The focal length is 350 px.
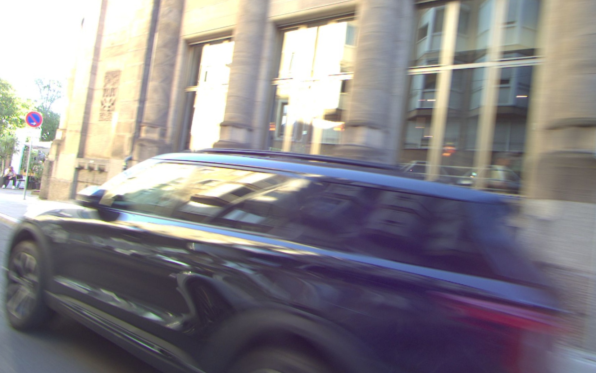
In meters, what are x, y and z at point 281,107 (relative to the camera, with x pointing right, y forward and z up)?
(-0.57, 12.56, 2.67)

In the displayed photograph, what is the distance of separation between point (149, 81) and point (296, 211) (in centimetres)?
995

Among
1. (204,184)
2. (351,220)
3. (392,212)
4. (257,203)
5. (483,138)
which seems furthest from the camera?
(483,138)

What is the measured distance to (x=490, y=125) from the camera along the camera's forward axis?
5988 millimetres

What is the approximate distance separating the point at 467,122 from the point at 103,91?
1108 cm

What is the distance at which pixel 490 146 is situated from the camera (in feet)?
19.6

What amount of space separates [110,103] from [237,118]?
558cm

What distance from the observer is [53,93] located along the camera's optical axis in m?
55.4

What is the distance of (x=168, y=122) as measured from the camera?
10477mm

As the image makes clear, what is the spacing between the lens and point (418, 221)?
1595 millimetres

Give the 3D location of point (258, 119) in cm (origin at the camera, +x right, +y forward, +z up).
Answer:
(-95, 857, 155)

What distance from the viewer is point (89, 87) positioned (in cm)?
1210

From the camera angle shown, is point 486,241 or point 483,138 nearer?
point 486,241

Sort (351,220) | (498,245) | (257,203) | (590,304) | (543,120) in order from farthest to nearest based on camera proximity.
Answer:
(543,120), (590,304), (257,203), (351,220), (498,245)

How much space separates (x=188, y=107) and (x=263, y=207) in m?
9.66

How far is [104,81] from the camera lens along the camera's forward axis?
11.8 m

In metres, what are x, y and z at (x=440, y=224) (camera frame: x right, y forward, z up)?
(0.63, 1.55, -0.16)

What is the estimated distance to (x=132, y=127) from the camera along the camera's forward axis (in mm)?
10351

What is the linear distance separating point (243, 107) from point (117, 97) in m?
5.38

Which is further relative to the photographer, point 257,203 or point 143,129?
point 143,129

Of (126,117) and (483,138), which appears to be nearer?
(483,138)

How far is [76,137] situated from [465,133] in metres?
11.9

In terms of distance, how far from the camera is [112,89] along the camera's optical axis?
11.5 m
